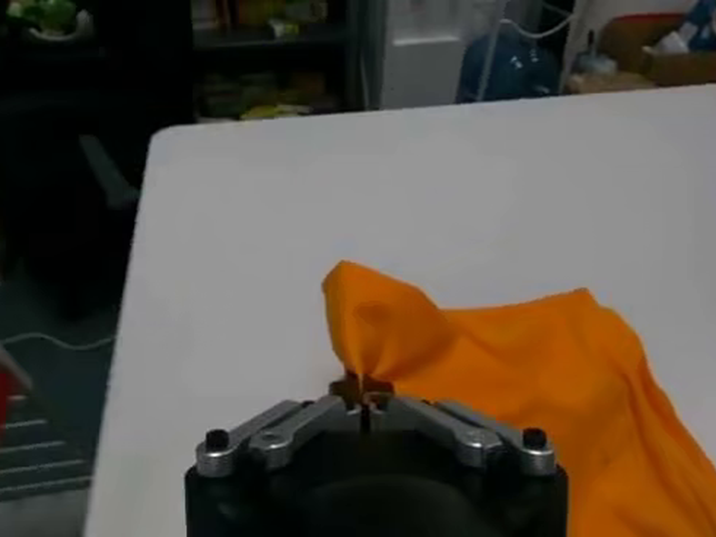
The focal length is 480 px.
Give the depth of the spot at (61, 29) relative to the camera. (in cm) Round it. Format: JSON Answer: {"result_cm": 141}
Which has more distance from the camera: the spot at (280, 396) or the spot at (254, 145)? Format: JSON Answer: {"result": "spot at (254, 145)"}
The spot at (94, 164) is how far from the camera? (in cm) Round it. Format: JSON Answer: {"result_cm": 98}
